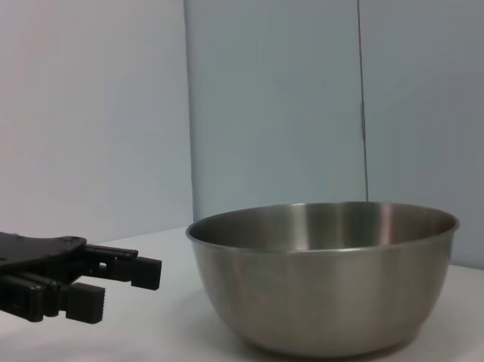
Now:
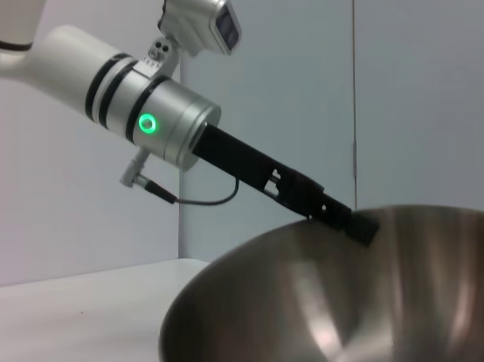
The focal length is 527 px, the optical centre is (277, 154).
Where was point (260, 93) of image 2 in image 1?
[267, 59]
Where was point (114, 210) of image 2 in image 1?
[129, 180]
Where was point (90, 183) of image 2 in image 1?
[105, 154]
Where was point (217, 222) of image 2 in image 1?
[229, 188]
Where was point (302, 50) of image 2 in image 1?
[307, 13]
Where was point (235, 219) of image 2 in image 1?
[247, 184]
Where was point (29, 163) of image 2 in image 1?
[45, 137]
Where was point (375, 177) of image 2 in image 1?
[383, 135]
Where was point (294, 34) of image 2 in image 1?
out of view
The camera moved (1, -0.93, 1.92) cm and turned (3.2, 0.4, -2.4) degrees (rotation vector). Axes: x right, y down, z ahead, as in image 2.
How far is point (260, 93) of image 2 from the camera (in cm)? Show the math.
Same point in image 1: (267, 59)
Lens distortion: small
With the camera's turn undone = (267, 59) rotated by (-3.2, -0.4, 2.4) degrees = (267, 89)
Disparity in x = 267 - 260 = 7 px, too small to triangulate
Depth by eye ≈ 81.8 cm
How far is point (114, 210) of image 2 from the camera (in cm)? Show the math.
Same point in image 1: (129, 180)
Lens distortion: small
With the camera's turn undone = (129, 180) rotated by (-3.2, -0.4, 2.4) degrees = (123, 203)
Disparity in x = 123 - 114 = 9 px, too small to triangulate
Depth by eye ≈ 86.6 cm
